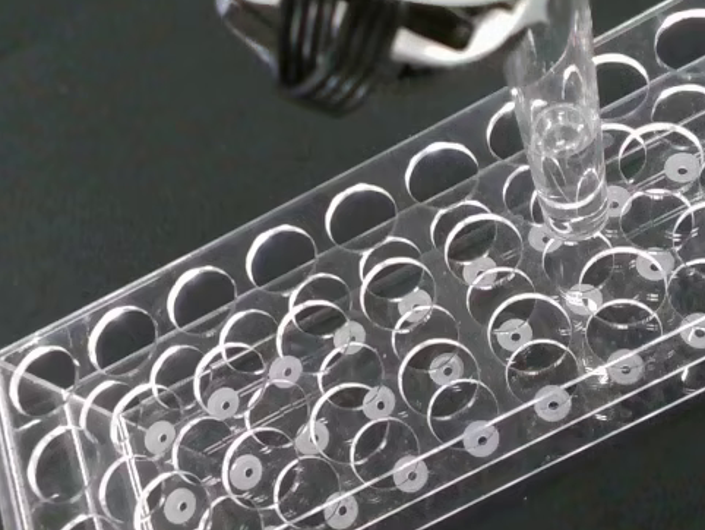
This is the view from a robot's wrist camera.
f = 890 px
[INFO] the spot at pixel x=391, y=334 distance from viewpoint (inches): 11
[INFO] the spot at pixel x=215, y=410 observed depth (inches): 12
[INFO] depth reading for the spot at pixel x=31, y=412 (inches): 10
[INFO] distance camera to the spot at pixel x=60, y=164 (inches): 14
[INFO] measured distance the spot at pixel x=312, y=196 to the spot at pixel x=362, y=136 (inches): 4
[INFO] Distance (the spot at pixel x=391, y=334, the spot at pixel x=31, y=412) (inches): 4
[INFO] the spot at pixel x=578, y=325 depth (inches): 11
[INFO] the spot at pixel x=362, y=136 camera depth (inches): 13
